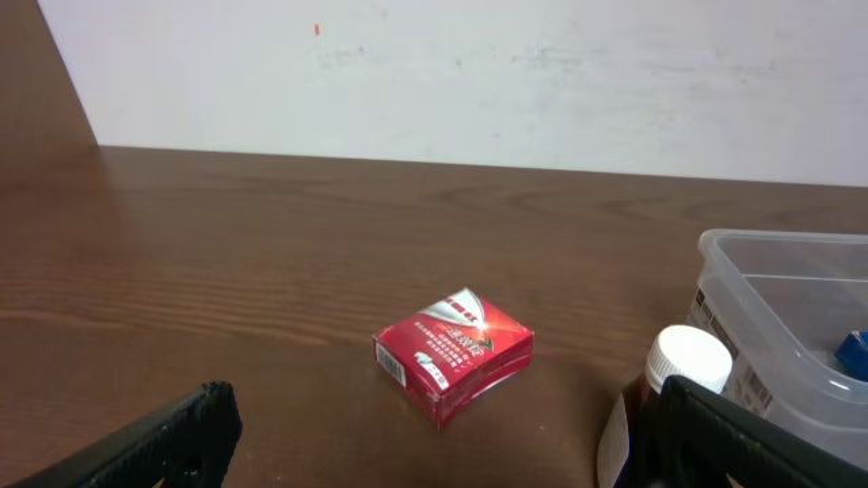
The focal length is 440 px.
### Sliding the camera sideways to centre the container located at (779, 293), which way should it move, left or right?
right

### If you swept your gaze across the photo from one side edge to the other, which edge, right or left, should you start from to reach the bottle located at (688, 353) as early as possible?
right

